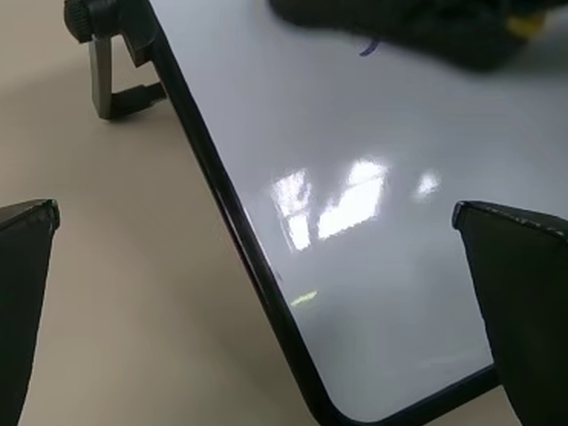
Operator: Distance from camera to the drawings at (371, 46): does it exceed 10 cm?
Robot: Yes
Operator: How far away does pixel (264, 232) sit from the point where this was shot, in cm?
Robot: It's about 13 cm away.
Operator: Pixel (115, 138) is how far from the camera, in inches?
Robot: Close to 10 in.
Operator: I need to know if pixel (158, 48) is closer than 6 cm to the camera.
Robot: No
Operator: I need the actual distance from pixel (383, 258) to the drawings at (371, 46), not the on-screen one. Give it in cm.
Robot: 5 cm
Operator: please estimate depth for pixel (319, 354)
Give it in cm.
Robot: Approximately 13 cm.
